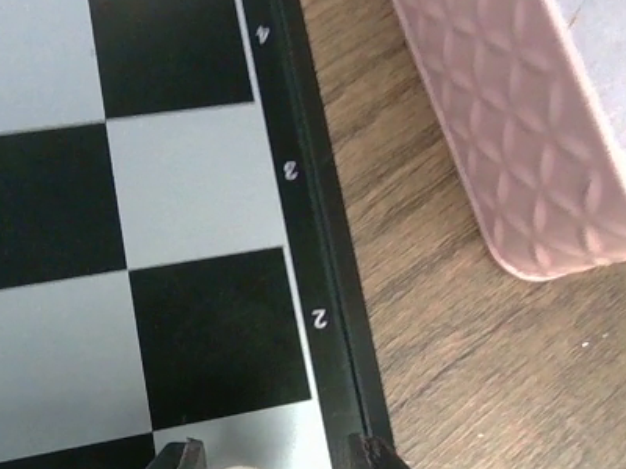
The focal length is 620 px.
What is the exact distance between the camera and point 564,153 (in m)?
0.116

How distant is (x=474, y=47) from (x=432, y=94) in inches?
0.94

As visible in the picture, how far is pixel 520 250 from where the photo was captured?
0.464 ft

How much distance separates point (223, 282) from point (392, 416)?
51 mm

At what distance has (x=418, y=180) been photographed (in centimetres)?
15.2

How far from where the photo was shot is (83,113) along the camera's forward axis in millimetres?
124

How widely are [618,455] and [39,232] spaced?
0.140 metres

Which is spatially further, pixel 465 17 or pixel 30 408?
pixel 465 17

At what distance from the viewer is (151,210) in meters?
0.122

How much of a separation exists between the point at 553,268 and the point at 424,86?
0.178 ft

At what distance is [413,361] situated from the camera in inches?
5.62

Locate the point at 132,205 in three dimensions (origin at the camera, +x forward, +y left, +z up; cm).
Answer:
(12.2, 3.6, 0.6)

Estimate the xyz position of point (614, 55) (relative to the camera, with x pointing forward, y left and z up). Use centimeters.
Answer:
(16.7, -7.9, 4.7)

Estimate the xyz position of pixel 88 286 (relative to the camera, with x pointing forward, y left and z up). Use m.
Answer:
(0.117, 0.044, -0.010)

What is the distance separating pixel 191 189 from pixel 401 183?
5.3cm

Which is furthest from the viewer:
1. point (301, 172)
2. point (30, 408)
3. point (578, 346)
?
point (578, 346)

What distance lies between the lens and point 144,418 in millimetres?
114

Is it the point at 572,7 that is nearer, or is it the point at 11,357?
the point at 11,357

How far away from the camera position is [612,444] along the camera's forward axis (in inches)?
5.82

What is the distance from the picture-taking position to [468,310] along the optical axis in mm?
148

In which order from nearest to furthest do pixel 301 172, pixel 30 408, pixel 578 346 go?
pixel 30 408 → pixel 301 172 → pixel 578 346
